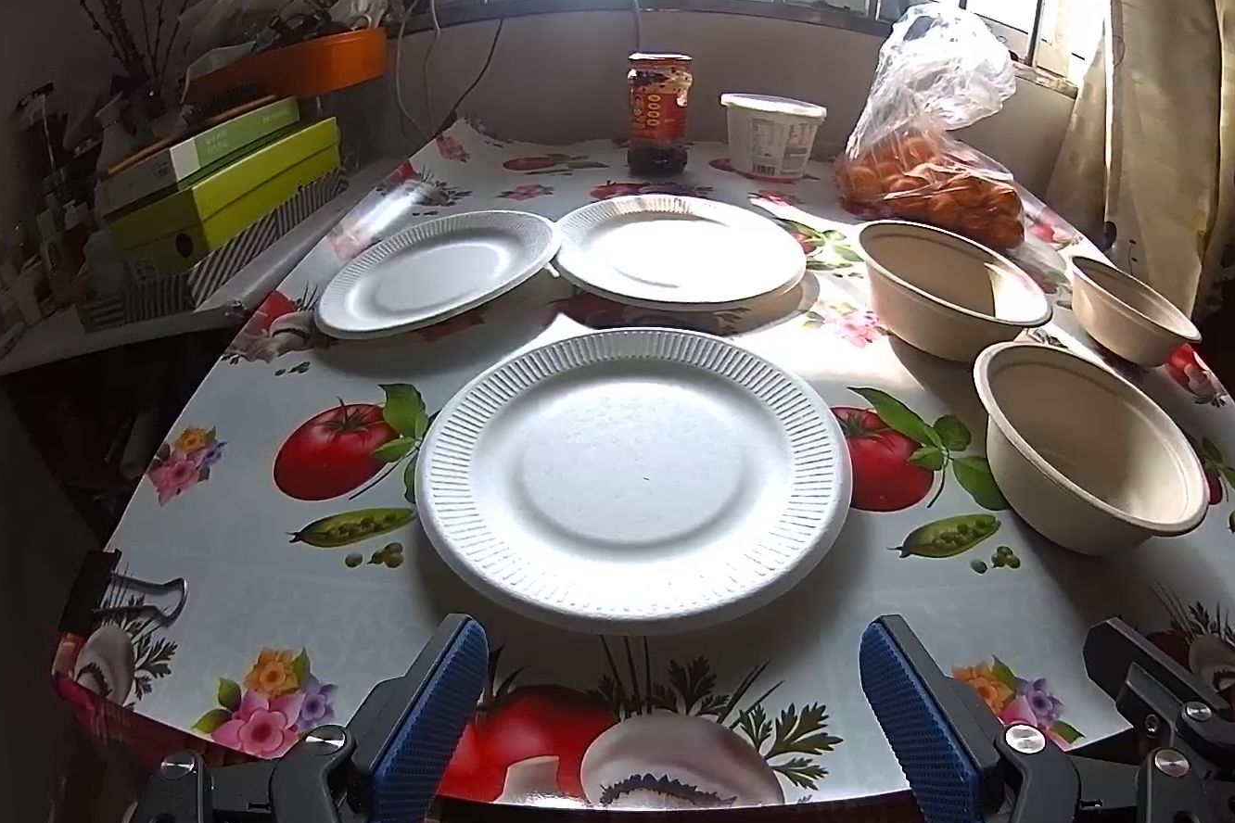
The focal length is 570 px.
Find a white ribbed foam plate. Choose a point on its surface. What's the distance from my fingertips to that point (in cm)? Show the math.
Where the fingertips would meet: at (667, 620), depth ≈ 13.1 cm
White ribbed foam plate: at (633, 479), depth ≈ 23.1 cm
Forward = object depth - fingertip depth = 23.1 - 13.1 = 10.0 cm
Right of the fingertips ≈ -1.4 cm
Down from the fingertips ≈ -3.2 cm
Distance = sqrt(forward^2 + right^2 + down^2) = sqrt(10.0^2 + (-1.4)^2 + (-3.2)^2) = 10.6 cm
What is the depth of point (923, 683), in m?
0.086
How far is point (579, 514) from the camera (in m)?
0.217
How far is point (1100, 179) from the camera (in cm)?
60.2
